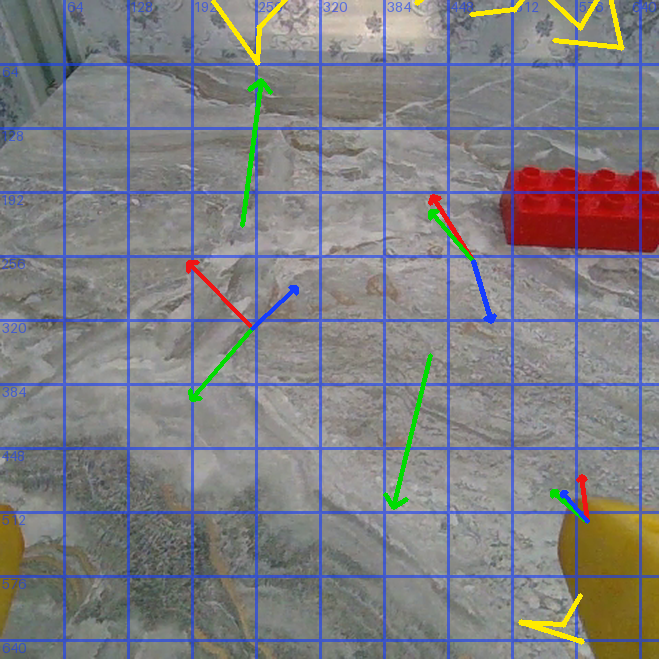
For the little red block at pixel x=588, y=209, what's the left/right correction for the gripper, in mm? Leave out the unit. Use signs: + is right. +131
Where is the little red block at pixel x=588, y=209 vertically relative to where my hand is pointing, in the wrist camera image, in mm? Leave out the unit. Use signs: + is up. +19
